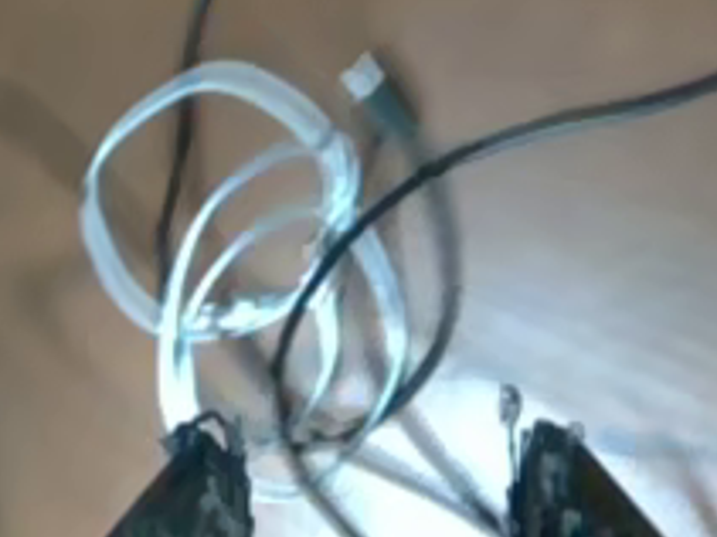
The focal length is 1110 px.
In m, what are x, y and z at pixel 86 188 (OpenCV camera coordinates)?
(-0.115, -0.035, 0.467)

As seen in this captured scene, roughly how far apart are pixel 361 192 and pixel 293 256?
3.8 cm

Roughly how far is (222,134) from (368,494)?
15.0 cm

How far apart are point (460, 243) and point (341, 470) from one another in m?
0.100

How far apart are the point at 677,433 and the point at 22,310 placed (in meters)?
0.276

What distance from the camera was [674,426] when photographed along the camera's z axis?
0.385 meters

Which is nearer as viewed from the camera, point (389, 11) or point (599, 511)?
point (599, 511)

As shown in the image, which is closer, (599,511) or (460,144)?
(599,511)

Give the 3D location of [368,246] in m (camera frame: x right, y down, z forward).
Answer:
(0.004, -0.009, 0.421)

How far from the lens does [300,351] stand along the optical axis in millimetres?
436

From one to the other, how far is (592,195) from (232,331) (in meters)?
0.153

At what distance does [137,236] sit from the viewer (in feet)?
1.506

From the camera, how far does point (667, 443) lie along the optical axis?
38.7 centimetres

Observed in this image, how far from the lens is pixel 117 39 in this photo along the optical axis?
17.90 inches

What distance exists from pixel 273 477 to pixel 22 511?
124 mm

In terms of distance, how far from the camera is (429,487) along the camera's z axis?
1.381 feet

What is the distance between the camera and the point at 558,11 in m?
0.385

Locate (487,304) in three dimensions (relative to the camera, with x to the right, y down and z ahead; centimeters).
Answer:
(4.7, 1.2, 40.6)

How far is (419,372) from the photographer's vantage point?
418 millimetres

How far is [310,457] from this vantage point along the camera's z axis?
43.8cm
